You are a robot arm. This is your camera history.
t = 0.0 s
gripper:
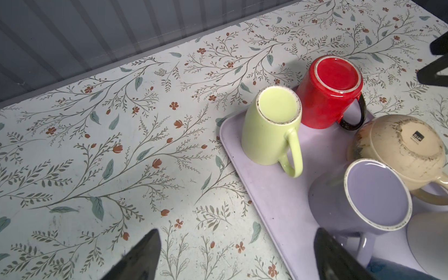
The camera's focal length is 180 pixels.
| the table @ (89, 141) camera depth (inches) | 13.1 |
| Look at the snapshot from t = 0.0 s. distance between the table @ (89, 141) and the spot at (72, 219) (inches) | 4.6 |
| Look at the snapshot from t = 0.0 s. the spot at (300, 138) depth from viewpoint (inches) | 12.4 |
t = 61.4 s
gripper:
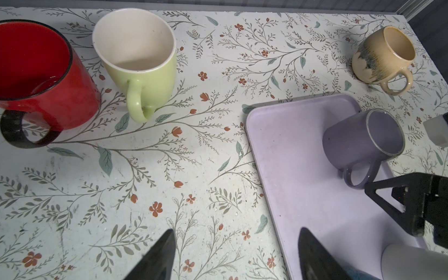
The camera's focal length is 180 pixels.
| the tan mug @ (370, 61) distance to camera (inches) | 14.0 |
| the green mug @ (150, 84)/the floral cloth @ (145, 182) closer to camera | green mug |
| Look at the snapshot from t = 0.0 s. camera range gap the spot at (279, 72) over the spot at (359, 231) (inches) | 7.4 |
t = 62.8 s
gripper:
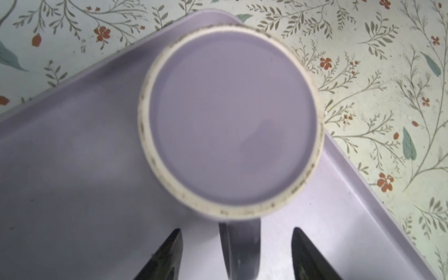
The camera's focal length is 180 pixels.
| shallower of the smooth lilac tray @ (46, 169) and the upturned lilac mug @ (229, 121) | upturned lilac mug |
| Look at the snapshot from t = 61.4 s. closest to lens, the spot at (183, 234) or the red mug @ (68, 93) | red mug @ (68, 93) |
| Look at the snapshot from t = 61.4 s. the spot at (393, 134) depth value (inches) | 10.7 |
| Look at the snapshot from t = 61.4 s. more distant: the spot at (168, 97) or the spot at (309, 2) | spot at (309, 2) |
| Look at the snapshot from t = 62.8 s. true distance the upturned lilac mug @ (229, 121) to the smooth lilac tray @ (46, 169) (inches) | 5.7 |
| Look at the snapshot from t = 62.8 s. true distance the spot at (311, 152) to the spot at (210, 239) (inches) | 4.2 |
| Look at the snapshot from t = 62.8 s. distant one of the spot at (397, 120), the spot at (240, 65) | spot at (397, 120) |
